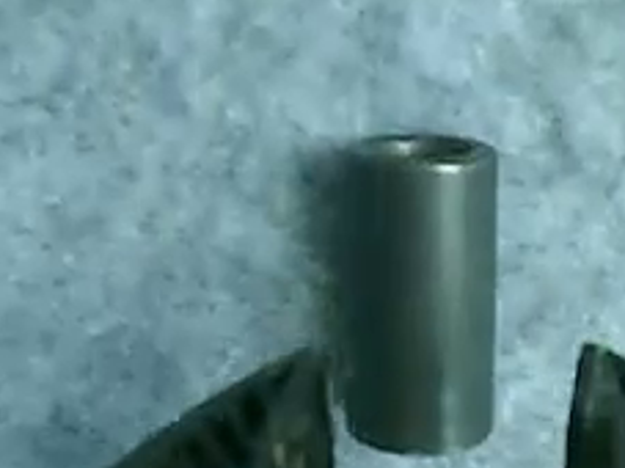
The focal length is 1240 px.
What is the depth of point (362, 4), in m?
0.144
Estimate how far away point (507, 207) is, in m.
0.150
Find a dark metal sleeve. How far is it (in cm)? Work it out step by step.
Location: (419, 191)
Opposite edges: (342, 293), (494, 295)
Apparent size = √((494 - 342)² + (295 - 293)²) = 152 px
True size ≈ 1.8 cm
Depth = focal length × true size / apparent size = 1240 × 1.8 / 152 = 14.7 cm
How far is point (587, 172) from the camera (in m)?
0.150
